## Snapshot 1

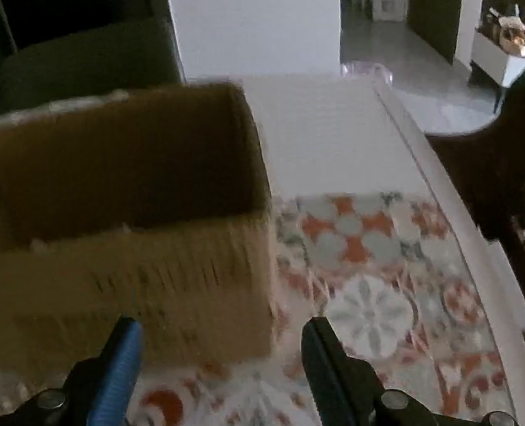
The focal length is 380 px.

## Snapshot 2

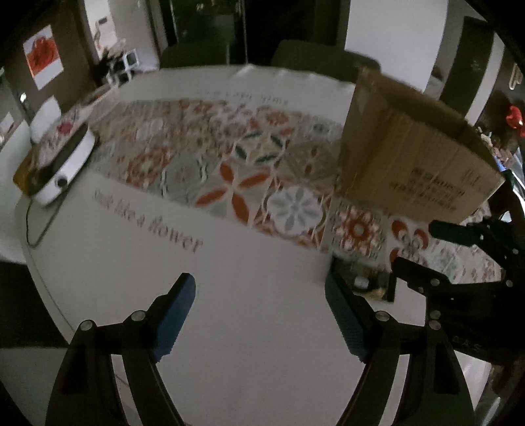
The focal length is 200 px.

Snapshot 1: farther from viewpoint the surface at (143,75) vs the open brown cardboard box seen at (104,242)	surface at (143,75)
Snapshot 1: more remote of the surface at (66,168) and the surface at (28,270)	surface at (66,168)
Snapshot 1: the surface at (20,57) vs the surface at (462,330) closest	surface at (462,330)
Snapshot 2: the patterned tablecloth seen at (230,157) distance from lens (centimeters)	31
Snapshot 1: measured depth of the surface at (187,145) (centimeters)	29
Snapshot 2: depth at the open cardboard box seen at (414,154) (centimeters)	16
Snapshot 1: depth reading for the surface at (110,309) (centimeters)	19
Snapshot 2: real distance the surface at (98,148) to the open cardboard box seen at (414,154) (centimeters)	63
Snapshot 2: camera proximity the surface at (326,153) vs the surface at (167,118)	surface at (326,153)
